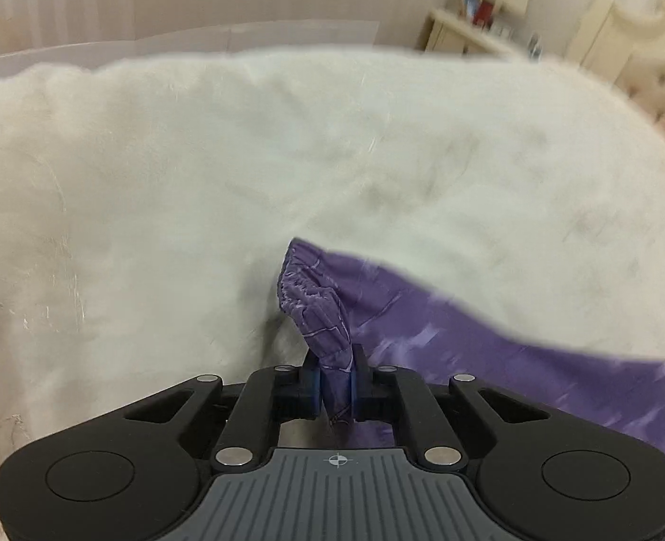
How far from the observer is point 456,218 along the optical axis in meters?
0.244

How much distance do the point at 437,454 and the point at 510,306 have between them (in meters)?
0.179

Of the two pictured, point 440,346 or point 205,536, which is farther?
point 440,346

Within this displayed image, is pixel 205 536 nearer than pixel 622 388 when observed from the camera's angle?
Yes

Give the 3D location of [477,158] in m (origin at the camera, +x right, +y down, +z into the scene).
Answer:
(0.133, -0.103, 0.296)

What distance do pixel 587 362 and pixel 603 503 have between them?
0.182 m

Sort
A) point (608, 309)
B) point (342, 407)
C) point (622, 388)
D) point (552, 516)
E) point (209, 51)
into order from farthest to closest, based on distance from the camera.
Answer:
point (209, 51), point (608, 309), point (622, 388), point (342, 407), point (552, 516)

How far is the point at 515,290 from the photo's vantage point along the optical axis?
221 millimetres

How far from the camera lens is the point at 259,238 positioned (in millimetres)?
185

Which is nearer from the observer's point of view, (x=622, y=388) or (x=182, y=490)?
(x=182, y=490)

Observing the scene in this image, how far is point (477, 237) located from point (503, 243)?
0.025 m

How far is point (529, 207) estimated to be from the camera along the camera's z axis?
0.284 metres

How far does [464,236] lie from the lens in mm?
237

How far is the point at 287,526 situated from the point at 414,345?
5.21 inches

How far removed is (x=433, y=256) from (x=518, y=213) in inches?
4.58

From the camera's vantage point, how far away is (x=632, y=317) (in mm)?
254

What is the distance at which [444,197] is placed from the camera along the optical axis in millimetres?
253

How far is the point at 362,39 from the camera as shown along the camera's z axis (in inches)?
45.62

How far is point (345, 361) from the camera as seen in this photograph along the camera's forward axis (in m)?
0.123

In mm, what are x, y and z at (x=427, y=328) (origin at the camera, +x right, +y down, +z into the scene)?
(49, 29, 176)

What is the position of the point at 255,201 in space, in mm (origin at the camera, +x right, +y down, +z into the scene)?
(-44, -39, 198)

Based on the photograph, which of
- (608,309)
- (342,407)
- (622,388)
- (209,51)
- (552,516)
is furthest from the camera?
(209,51)

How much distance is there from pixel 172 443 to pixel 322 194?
0.179 m
